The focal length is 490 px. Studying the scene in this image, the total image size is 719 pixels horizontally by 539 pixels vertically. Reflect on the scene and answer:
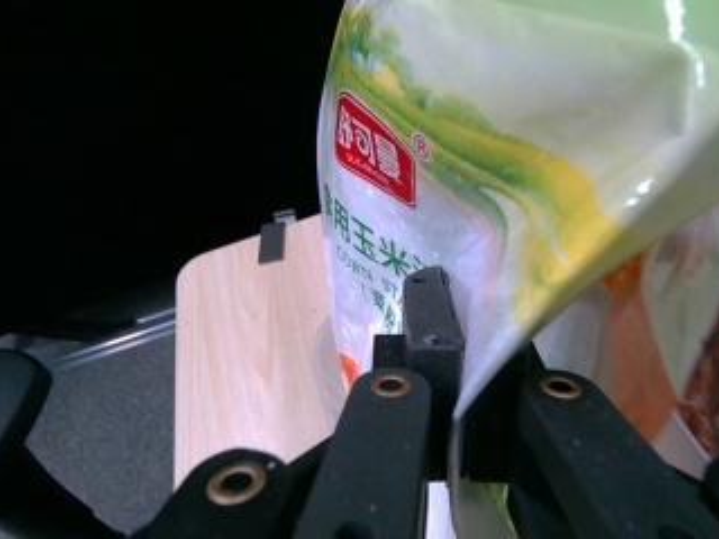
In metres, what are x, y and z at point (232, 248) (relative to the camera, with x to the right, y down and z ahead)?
(-0.110, -0.019, 0.435)

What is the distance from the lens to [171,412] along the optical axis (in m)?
1.121

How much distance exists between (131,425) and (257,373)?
93.2 cm

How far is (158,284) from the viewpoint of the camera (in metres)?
1.117

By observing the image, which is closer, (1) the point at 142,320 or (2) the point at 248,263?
(2) the point at 248,263

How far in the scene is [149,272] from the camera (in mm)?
1083

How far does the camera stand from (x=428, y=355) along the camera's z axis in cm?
7.7

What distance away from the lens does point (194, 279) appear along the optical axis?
1.384 ft

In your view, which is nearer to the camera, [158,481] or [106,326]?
[158,481]

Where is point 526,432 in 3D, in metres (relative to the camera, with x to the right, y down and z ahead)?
(0.023, 0.022, 0.065)

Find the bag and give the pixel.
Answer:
[551,169]

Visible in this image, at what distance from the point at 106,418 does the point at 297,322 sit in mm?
987

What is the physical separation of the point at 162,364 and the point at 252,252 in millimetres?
899

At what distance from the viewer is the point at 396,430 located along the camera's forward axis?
0.061m

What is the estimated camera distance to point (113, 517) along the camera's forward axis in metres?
1.004

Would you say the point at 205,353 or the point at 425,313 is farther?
the point at 205,353

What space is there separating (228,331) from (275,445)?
103mm

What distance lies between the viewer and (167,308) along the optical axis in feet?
4.297
